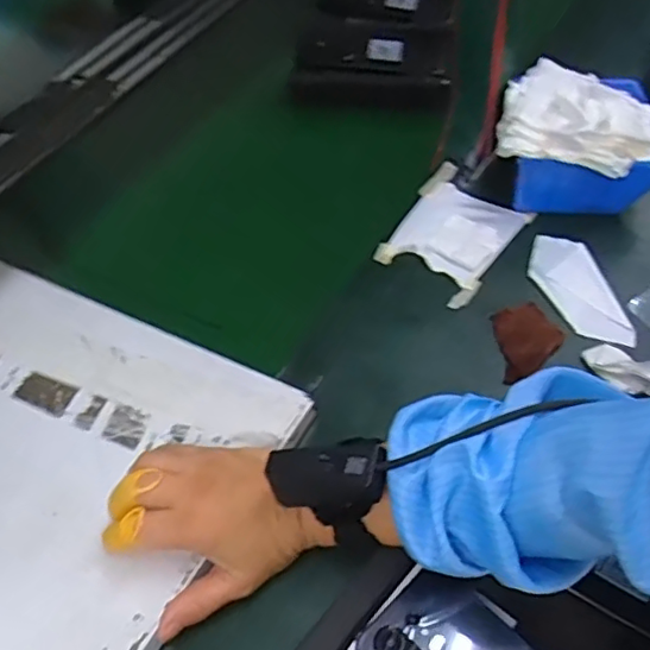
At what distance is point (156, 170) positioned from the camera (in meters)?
1.427

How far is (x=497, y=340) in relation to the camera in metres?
0.576

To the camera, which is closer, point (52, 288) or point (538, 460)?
point (538, 460)

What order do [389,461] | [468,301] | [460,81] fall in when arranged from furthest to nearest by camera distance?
[460,81]
[468,301]
[389,461]

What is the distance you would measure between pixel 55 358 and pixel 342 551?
29.3cm

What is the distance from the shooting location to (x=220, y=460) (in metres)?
0.448

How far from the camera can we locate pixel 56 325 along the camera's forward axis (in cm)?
60.1

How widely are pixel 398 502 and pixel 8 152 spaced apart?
0.722 metres

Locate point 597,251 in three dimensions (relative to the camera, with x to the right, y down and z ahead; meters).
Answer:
(0.250, -0.066, 0.632)

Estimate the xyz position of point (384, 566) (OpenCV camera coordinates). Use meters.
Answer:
(0.039, 0.159, 0.441)

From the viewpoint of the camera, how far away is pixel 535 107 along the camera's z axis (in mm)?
628

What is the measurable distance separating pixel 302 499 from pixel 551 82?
460mm

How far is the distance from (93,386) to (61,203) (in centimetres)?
107.1

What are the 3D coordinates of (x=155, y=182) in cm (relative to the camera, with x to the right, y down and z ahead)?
(-34.1, -28.3, 144.6)

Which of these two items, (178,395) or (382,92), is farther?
(382,92)

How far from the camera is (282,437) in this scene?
19.87 inches

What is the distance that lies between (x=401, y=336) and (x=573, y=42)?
573 mm

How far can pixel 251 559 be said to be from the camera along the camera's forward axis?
0.429 m

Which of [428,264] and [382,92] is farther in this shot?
[382,92]

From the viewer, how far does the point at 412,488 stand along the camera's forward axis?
1.243ft

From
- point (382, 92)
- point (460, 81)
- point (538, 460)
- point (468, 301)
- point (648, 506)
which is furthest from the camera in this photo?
point (382, 92)

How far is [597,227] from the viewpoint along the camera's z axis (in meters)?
0.651

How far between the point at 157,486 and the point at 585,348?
0.352m
